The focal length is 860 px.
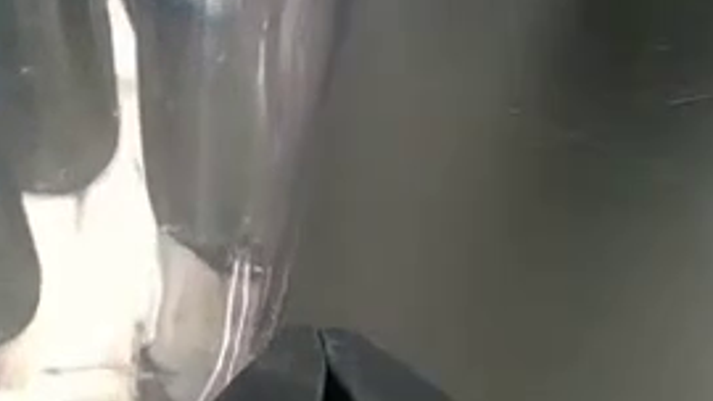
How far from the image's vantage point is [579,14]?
17.9cm

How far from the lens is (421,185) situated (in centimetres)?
14.5

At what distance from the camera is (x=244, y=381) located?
8.5cm

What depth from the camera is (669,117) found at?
0.531ft

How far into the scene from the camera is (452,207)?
5.62 inches

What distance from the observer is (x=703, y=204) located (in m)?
0.15
